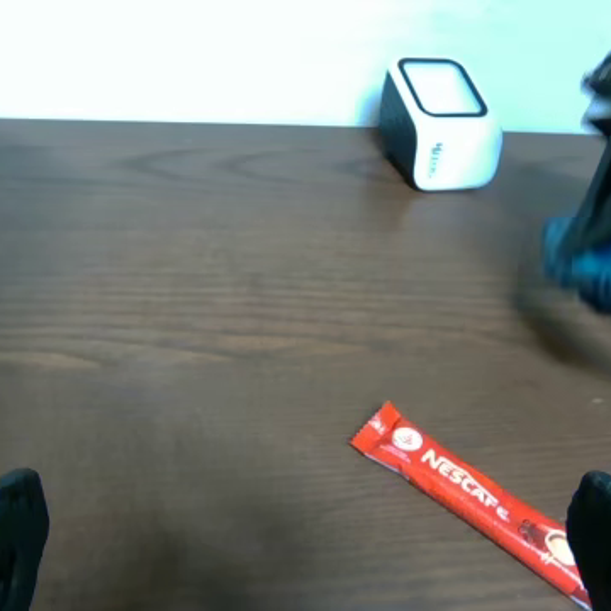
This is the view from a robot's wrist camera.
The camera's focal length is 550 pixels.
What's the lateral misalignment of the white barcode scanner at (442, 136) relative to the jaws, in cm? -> Right 12.0 centimetres
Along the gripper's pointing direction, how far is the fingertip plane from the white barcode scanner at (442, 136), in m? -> About 0.428 metres
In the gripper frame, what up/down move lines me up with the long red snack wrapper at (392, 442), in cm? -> Down 11.4 centimetres
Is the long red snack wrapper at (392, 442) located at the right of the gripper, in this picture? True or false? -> True
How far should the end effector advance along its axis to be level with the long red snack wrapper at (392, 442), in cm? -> About 15.2 centimetres
